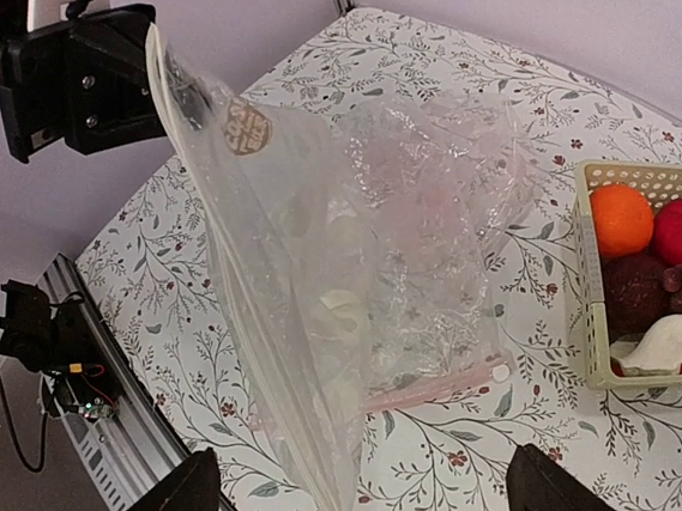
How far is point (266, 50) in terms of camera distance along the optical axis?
2.298ft

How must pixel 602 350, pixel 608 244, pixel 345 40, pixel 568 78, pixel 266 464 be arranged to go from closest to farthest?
pixel 602 350 → pixel 608 244 → pixel 266 464 → pixel 568 78 → pixel 345 40

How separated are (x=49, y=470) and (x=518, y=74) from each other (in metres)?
0.866

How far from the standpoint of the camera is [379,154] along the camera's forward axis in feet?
1.644

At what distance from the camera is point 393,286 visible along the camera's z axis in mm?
410

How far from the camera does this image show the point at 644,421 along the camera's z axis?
0.279 metres

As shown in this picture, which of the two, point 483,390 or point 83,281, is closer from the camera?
point 483,390

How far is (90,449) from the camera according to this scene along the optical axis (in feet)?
1.339

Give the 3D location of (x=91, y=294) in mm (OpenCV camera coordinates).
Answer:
(-369, 56, 525)

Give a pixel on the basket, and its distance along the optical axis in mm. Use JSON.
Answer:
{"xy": [596, 326], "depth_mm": 263}

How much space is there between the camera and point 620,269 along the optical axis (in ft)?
0.971

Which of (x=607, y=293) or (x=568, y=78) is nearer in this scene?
(x=607, y=293)

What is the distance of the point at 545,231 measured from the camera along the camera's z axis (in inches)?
15.58

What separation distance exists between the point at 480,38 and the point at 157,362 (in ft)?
2.183

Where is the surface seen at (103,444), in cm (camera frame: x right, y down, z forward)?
(-29.4, 22.9, 40.7)

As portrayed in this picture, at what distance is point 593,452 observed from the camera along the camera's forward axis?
0.928 ft

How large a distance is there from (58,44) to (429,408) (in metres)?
0.377

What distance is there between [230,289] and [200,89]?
0.082 m

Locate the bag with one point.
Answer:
[368, 267]
